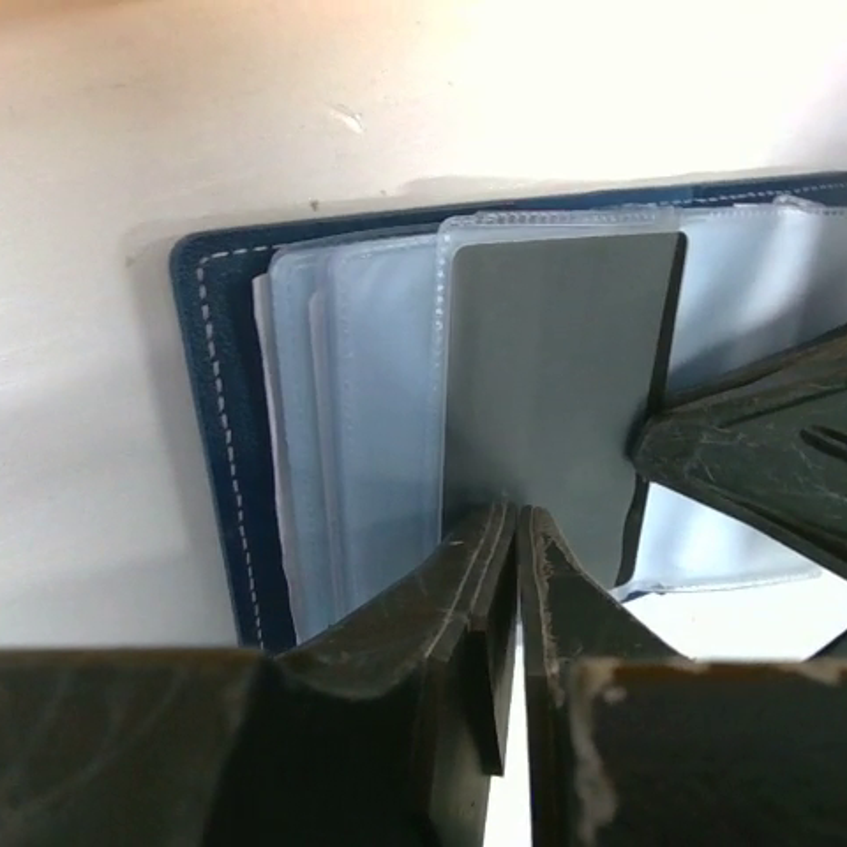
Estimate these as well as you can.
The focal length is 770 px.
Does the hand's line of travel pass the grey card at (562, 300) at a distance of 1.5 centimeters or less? No
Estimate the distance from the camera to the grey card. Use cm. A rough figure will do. 14
